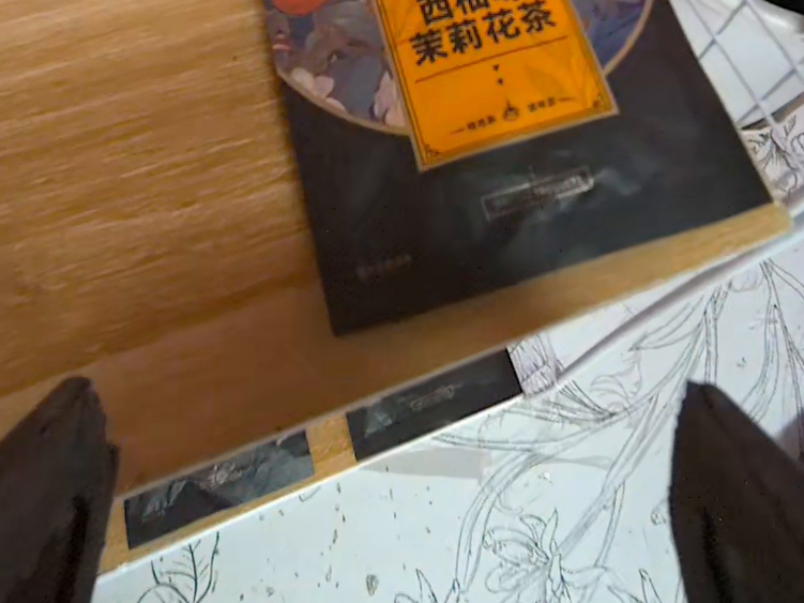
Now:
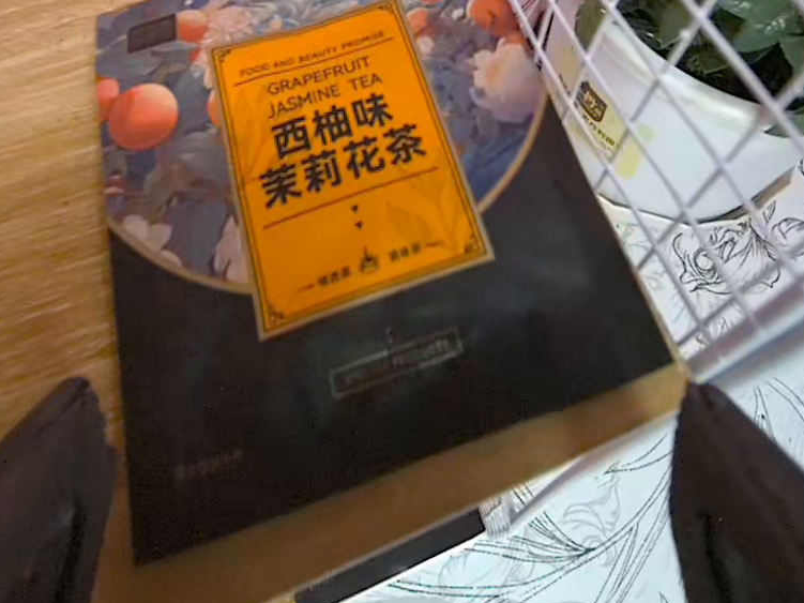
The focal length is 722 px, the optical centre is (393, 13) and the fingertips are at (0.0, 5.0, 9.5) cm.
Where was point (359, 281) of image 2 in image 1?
[502, 127]
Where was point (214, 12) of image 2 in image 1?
out of view
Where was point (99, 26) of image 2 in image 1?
out of view
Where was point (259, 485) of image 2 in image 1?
[428, 283]
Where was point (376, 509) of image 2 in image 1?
[525, 304]
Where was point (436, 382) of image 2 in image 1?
[571, 210]
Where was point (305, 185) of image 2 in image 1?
[451, 47]
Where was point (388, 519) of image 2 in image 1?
[535, 312]
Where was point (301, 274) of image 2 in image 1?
[451, 120]
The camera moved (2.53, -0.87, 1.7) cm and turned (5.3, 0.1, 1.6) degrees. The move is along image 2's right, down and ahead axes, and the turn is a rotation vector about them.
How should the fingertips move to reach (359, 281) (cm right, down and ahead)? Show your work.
Same point in image 1: (502, 127)
Lens distortion: small
With the camera's turn undone = (502, 127) rotated by (-5.3, -0.1, -1.6) degrees = (507, 193)
Parallax in x = 507 - 359 = 148 px
Pixels from centre = 507 - 393 = 114 px
Depth = (focal length · move right - pixels from centre · move ahead) / parallax = (722 · 2.53 - 114 · 1.7) / 148 = (1826.66 - 193.8) / 148 = 1632.86 / 148 = 11.0 cm
Right of the camera ≈ -0.5 cm
Down from the camera ≈ 3.9 cm
Offset = (right, down, depth) - fingertips = (-0.5, 3.9, 11.0) - (0.0, 5.0, 9.5) = (-0.5, -1.1, 1.5) cm
Between the fingers? no
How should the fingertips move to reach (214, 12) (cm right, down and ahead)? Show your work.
Same point in image 1: out of view, so can't triangulate
Depth by eye ≈ 14.4 cm
Right of the camera = (x - centre x) · depth / focal length = (214 - 393) · 14.4 / 722 = -3.6 cm
Down from the camera = (y - centre y) · depth / focal length = (12 - 13) · 14.4 / 722 = 0.0 cm
Offset = (right, down, depth) - fingertips = (-3.6, 0.0, 14.4) - (0.0, 5.0, 9.5) = (-3.6, -5.0, 4.9) cm
Between the fingers? no
